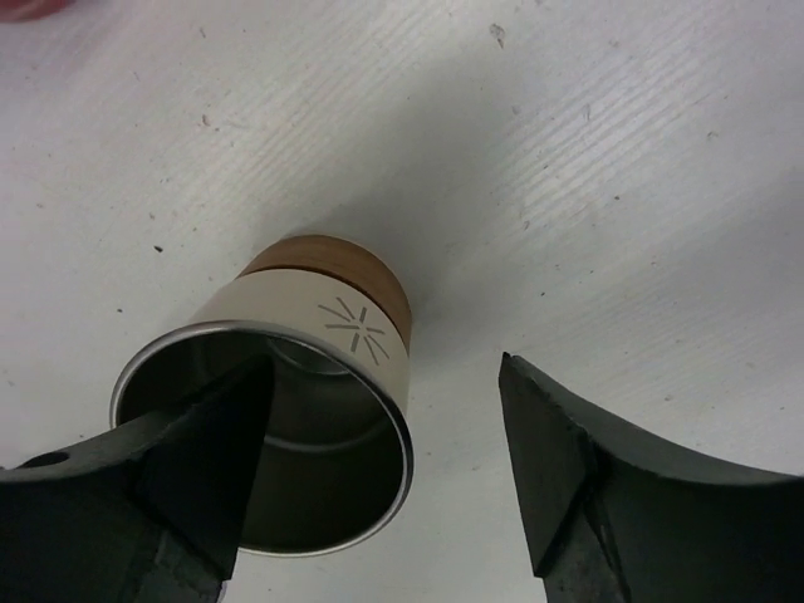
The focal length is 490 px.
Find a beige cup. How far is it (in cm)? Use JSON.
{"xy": [317, 304], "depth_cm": 12.4}
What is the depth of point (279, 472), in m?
0.163
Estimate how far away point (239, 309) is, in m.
0.115
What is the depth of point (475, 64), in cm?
15.5
